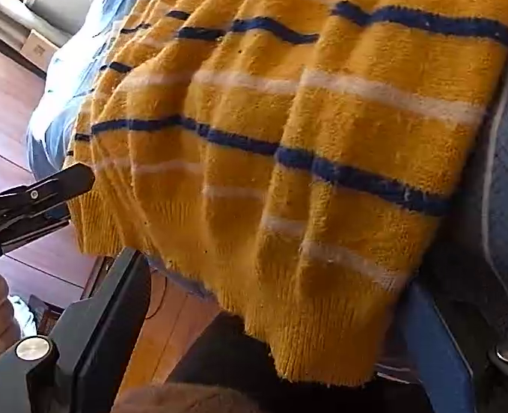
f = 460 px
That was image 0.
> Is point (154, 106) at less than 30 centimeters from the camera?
yes
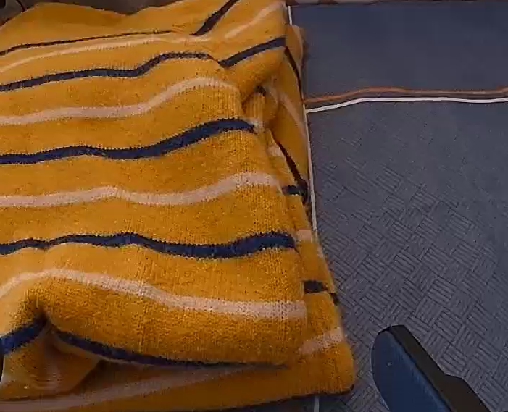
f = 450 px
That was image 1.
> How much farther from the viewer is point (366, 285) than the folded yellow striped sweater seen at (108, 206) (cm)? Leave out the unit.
3.0
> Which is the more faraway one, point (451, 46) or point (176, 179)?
point (451, 46)
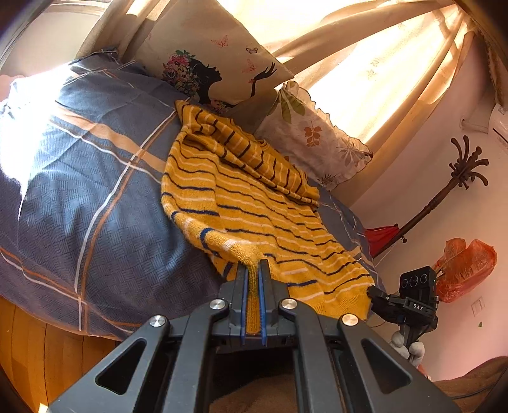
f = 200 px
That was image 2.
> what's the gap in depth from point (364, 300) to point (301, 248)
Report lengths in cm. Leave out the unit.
8.1
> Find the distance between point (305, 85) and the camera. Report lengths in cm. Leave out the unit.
52.4
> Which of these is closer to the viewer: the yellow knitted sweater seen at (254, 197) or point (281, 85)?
yellow knitted sweater seen at (254, 197)
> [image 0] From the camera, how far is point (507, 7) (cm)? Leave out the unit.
9.1
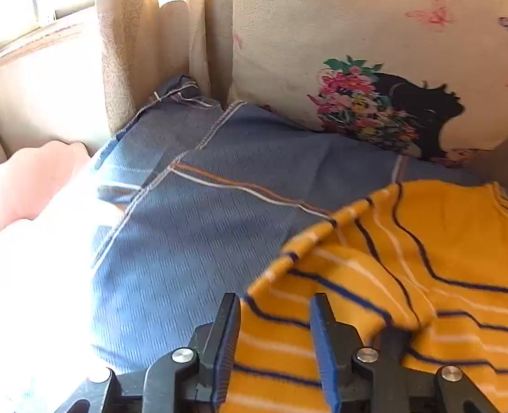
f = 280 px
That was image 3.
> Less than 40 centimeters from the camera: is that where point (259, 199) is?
yes
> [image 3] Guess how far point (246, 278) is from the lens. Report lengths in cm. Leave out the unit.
21.3
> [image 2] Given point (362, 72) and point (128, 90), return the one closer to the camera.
point (128, 90)
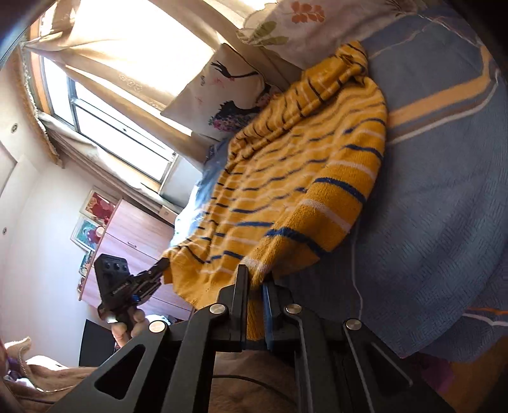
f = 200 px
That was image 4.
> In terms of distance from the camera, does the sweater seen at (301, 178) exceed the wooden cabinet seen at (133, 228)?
no
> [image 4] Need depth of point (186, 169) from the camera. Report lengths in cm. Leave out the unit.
120.3
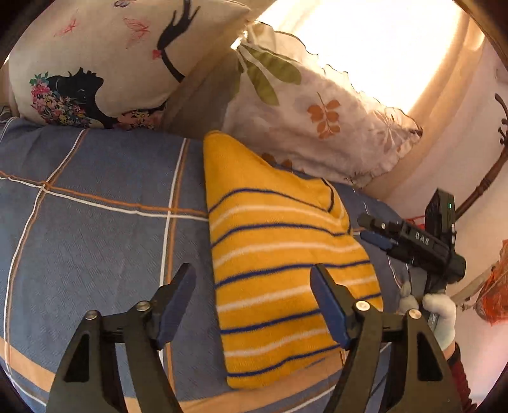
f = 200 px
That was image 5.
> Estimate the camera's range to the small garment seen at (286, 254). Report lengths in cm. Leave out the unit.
16.2
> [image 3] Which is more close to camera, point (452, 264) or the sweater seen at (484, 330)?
sweater seen at (484, 330)
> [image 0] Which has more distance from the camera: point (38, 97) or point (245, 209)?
point (38, 97)
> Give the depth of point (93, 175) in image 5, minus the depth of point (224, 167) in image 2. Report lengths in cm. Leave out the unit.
-15.6
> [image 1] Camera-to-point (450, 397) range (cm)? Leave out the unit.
8.0
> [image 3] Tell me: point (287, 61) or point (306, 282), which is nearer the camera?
point (306, 282)
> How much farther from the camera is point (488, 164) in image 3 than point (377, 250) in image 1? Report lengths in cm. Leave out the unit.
12.9
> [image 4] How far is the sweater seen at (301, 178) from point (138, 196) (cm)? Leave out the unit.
182.8
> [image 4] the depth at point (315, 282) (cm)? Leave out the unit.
15.0
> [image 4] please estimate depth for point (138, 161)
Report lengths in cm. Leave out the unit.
156.9
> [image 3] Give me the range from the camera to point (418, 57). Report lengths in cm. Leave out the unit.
18.8
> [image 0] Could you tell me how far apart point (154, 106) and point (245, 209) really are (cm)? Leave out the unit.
6.7
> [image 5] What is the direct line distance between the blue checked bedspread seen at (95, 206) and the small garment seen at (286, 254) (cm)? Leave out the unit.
20.8
